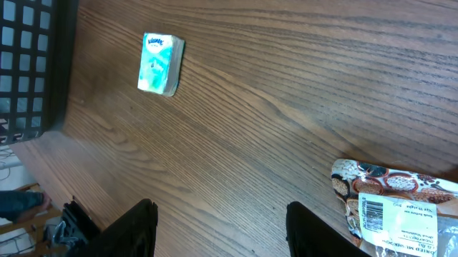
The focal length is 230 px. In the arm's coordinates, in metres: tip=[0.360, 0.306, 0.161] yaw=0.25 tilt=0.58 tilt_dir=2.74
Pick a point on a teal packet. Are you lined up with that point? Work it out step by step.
Teal packet: at (162, 46)
Going straight down, the gripper lands at: (302, 148)
Gap right in the picture ≈ -0.168 m
Gap up in the picture ≈ 0.119 m
Picture right, in the arm's axes = (cos(yaw), sin(yaw)) = (cos(0.25), sin(0.25)) = (0.969, 0.247)
Picture up, in the arm's axes = (-sin(yaw), cos(yaw)) = (-0.247, 0.969)
Move = gap right · picture right + gap up · picture up = -0.168 · (0.969, 0.247) + 0.119 · (-0.247, 0.969) = (-0.192, 0.074) m
New position = tip + move = (0.360, 0.306) + (-0.192, 0.074) = (0.168, 0.380) m
Length of the move = √((-0.192)² + 0.074²) = 0.206 m
Lined up (within 0.02 m)? 0.206 ≥ 0.02, so no
